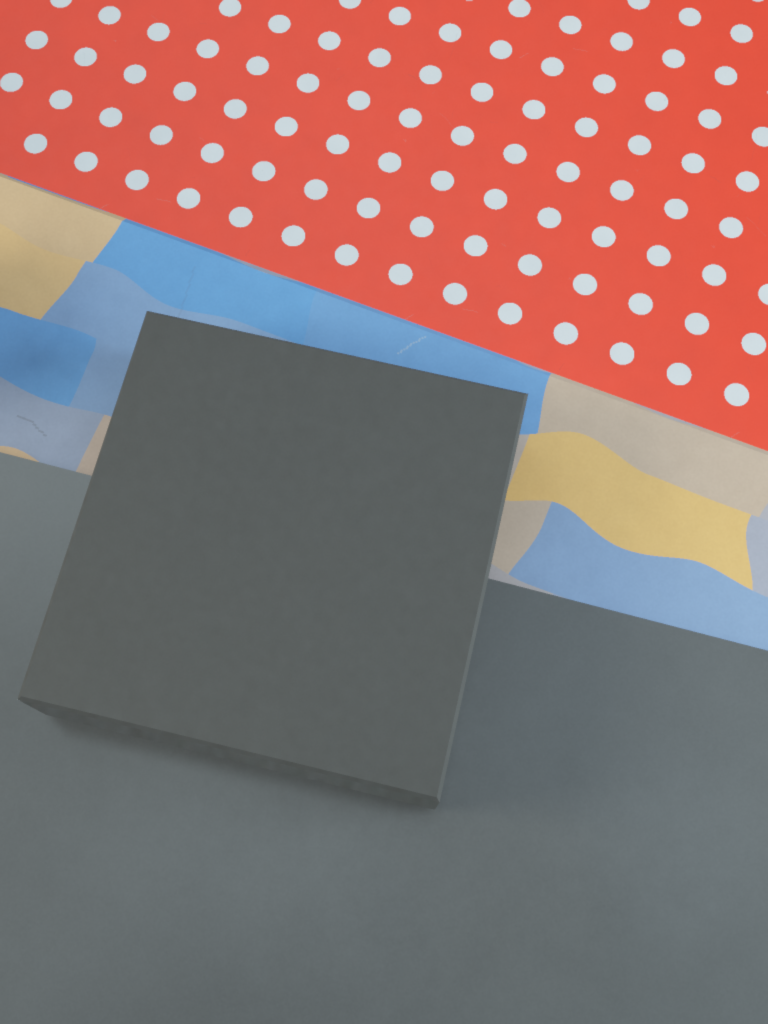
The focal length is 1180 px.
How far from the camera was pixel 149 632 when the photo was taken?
25.3cm

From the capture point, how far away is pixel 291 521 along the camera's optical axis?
0.26 metres

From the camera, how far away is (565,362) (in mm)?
1142

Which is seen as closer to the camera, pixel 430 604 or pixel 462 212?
pixel 430 604

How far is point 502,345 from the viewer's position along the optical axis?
3.765 feet

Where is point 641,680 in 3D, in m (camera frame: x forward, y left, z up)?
(0.274, -0.060, -0.039)

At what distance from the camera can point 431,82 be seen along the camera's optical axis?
48.85 inches

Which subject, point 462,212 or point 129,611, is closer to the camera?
point 129,611

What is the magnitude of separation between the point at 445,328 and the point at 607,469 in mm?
879

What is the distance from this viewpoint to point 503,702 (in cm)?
27.2

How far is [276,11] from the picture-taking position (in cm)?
126.8

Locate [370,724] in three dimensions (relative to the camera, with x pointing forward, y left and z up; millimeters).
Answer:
(247, 3, -44)

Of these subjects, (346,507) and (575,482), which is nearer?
(346,507)

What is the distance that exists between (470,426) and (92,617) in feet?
0.31

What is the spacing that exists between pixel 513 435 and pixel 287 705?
0.257ft

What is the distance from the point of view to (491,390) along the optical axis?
0.886 feet

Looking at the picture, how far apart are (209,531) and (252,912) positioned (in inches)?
3.29
